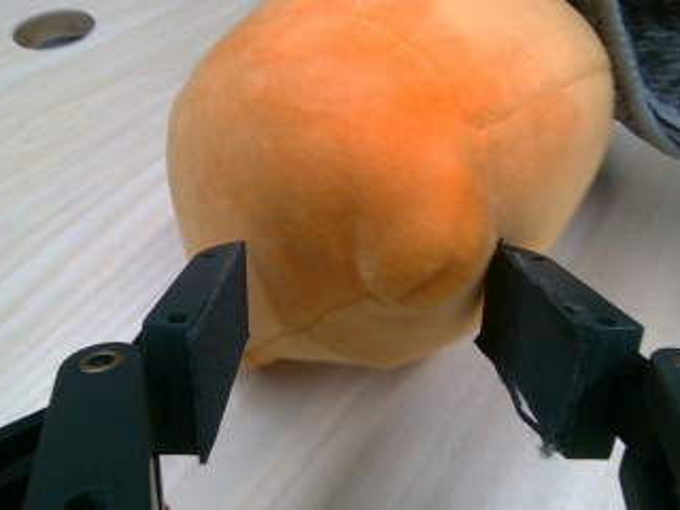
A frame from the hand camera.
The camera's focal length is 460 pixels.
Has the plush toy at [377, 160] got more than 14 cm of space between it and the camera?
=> No
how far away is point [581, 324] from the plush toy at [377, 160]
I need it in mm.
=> 43 mm
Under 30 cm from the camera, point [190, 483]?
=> Yes
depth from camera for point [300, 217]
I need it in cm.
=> 9.3 cm
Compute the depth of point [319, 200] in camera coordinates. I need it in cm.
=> 9.8 cm
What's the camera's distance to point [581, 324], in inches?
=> 2.8 in
